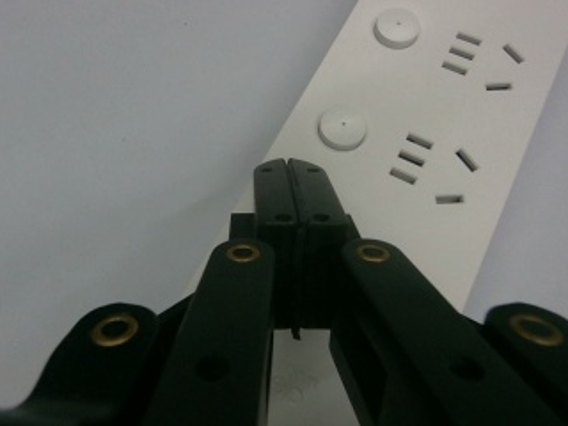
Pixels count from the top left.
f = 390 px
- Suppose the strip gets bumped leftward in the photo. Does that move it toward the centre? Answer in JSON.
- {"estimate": "yes"}
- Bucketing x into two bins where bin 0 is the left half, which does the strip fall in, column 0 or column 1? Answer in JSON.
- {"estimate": "column 1"}
